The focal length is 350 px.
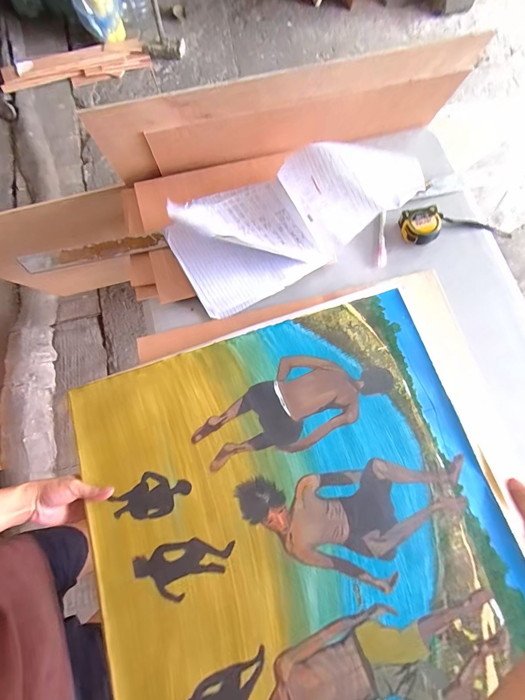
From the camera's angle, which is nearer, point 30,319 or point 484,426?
point 484,426

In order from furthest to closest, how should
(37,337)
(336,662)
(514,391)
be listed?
(37,337) > (514,391) > (336,662)

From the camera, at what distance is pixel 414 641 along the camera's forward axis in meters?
0.486

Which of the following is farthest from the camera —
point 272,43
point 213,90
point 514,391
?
point 272,43

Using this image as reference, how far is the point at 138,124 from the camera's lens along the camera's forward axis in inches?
22.03

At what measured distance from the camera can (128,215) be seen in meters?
0.773

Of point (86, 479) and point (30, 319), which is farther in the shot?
point (30, 319)

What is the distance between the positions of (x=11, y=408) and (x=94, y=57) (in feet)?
5.885

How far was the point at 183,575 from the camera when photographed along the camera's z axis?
51.1cm

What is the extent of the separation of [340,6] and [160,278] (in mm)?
2242

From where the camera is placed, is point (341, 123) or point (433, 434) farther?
point (341, 123)

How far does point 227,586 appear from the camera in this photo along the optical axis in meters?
0.509

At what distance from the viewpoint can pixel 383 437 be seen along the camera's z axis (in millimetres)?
565

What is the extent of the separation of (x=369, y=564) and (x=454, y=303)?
1.593ft

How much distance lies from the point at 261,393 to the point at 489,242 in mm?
559

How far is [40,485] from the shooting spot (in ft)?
1.701

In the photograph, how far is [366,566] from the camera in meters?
0.513

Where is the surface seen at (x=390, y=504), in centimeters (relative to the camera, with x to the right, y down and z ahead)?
(19.8, 23.9, 53.8)

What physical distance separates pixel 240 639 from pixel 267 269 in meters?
0.575

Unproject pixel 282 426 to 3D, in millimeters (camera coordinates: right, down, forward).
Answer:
(33, 126, 574)

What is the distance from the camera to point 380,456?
21.87 inches

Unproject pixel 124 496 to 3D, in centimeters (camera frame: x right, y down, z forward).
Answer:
(-21.5, 22.8, 54.5)

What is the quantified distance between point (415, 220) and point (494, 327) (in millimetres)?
255
